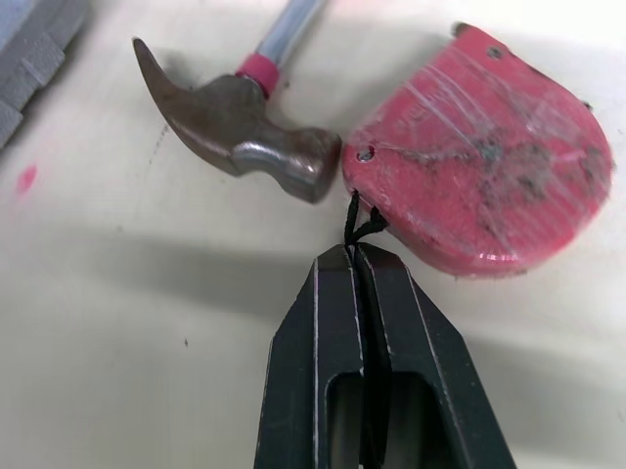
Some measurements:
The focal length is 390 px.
Does a 2 cm opening suffice to grasp the red plastic tape measure at pixel (478,186) across its width? (Y/N)
Answer: N.
The red plastic tape measure at pixel (478,186) or the pink-handled hammer at pixel (245,132): which one is farther away from the camera?
Answer: The pink-handled hammer.
How far away does the pale wooden table at pixel (116,321) sit from the point where this was shot?
Answer: 10.1 cm.
